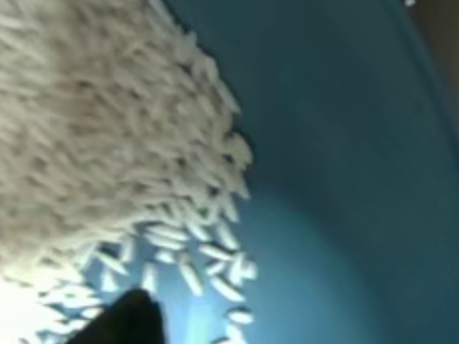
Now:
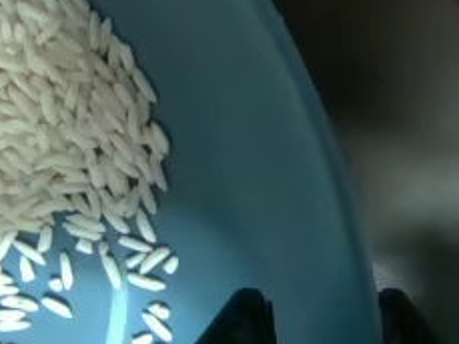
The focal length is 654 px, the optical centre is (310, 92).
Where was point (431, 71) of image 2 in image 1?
out of view
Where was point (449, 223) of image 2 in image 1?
out of view
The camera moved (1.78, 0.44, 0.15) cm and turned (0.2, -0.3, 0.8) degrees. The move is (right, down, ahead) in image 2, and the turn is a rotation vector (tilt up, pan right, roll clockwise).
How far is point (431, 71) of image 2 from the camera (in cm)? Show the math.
Same point in image 1: out of view, so can't triangulate
Depth by eye ≈ 12.0 cm
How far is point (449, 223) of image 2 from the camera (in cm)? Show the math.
Same point in image 1: out of view, so can't triangulate
Depth by eye ≈ 12.4 cm
